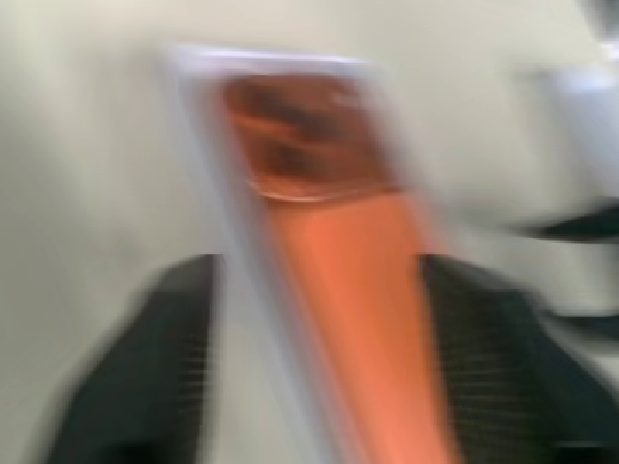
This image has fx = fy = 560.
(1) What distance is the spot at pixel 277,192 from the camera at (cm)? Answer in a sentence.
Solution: The depth is 18.0cm.
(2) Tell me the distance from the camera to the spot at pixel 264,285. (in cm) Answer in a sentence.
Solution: It's roughly 16.4cm from the lens.
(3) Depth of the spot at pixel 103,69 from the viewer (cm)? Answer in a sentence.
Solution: The depth is 15.5cm.
